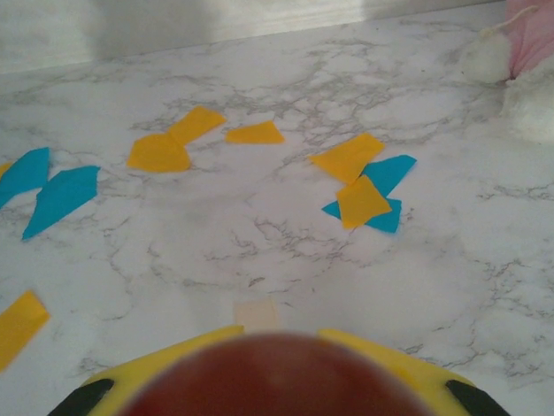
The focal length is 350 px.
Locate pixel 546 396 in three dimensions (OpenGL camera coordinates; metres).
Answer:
(0.179, -0.125, -0.228)

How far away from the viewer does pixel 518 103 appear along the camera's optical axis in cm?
28.5

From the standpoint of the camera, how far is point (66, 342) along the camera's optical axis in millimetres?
277

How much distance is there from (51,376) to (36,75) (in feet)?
1.470

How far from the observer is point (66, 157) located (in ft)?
1.325

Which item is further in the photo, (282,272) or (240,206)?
(240,206)

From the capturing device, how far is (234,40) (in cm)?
52.2

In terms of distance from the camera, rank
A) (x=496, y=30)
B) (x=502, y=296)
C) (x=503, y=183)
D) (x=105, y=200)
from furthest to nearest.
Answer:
(x=496, y=30) → (x=105, y=200) → (x=503, y=183) → (x=502, y=296)

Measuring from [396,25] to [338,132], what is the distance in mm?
242

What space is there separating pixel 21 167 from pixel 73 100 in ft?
0.407

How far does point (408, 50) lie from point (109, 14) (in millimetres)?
409

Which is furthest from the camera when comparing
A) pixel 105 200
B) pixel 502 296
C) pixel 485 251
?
pixel 105 200

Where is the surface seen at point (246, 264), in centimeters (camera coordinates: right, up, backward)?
(-2.7, -4.9, -30.5)

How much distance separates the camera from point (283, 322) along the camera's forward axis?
27.2 cm

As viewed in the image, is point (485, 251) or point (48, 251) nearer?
point (485, 251)

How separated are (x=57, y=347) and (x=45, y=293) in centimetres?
5.4

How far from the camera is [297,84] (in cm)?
44.6

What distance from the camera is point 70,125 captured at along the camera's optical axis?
0.438m

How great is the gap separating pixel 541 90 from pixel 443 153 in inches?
3.91

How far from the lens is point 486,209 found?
0.315 m

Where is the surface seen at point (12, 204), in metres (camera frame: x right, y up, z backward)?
(-0.282, 0.004, -0.369)

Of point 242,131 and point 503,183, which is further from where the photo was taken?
point 242,131

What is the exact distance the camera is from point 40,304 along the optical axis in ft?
0.980
